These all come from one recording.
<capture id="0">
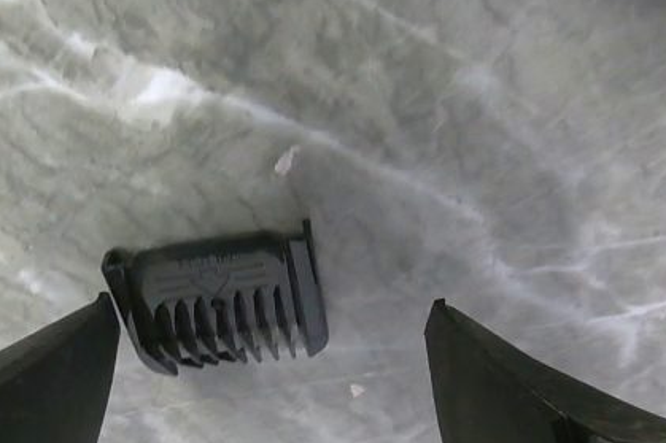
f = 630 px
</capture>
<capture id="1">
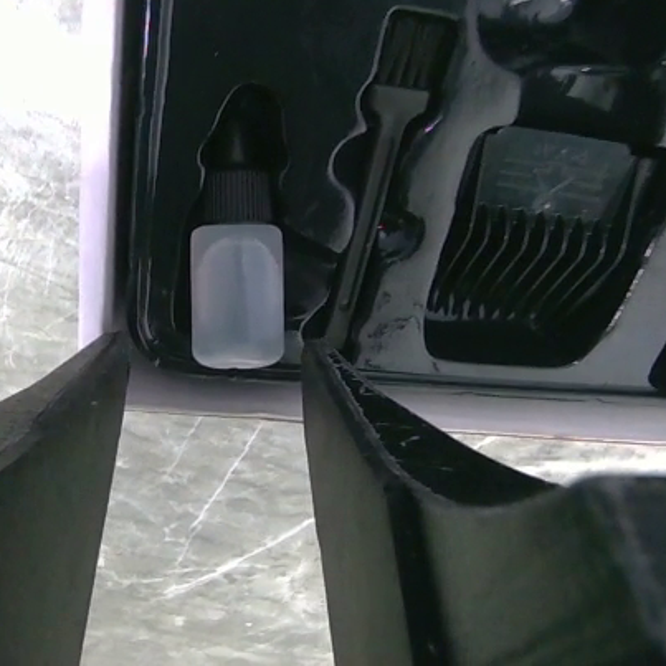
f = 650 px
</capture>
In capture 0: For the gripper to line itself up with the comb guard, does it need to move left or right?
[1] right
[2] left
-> [2] left
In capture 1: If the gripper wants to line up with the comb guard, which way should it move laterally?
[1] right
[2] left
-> [1] right
